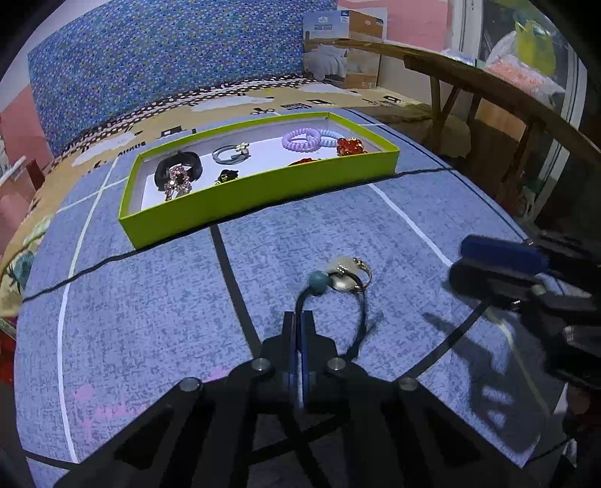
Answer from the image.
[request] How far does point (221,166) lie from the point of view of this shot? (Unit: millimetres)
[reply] around 240 mm
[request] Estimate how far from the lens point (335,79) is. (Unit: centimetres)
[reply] around 101.3 cm
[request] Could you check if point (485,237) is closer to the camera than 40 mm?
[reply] no
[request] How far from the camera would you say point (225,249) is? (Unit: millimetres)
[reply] around 160 mm
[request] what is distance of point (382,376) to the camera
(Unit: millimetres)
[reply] around 104 mm
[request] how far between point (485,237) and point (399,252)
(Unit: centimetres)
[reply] around 6.9 cm
